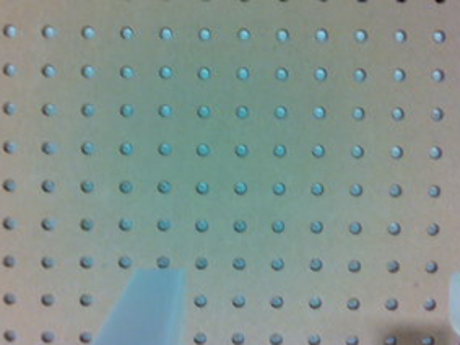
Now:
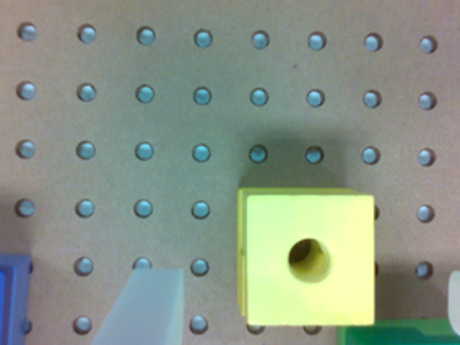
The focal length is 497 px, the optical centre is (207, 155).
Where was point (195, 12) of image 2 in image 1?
[349, 249]
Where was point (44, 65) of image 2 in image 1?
[251, 286]
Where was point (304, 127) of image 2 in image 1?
[423, 325]
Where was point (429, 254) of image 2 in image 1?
out of view
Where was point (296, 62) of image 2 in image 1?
[417, 282]
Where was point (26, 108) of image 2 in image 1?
[240, 313]
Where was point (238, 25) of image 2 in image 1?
[378, 258]
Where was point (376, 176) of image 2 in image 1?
out of view
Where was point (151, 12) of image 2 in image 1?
[320, 250]
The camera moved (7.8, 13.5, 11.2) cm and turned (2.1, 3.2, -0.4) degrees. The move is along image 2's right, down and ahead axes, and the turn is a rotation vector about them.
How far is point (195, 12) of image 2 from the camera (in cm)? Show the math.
Match in image 1: (349, 249)
Lens distortion: small
With the camera's turn undone = (349, 249) rotated by (-2.1, -3.2, 0.4) degrees = (320, 267)
Parallax in y = 267 - 12 = 255 px
Pixels from centre = 267 - 155 = 112 px
Depth = (focal length × move down - pixels from centre × move ahead) / parallax = (497 × 13.5 - 112 × 11.2) / 255 = (6709.5 - 1254.4) / 255 = 5455.1 / 255 = 21.4 cm
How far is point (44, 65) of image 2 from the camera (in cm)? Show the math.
Match in image 1: (251, 286)
Lens distortion: small
With the camera's turn undone = (251, 286) rotated by (-2.1, -3.2, 0.4) degrees = (222, 305)
Parallax in y = 305 - 65 = 240 px
Pixels from centre = 305 - 155 = 150 px
Depth = (focal length × move down - pixels from centre × move ahead) / parallax = (497 × 13.5 - 150 × 11.2) / 240 = (6709.5 - 1680) / 240 = 5029.5 / 240 = 21.0 cm
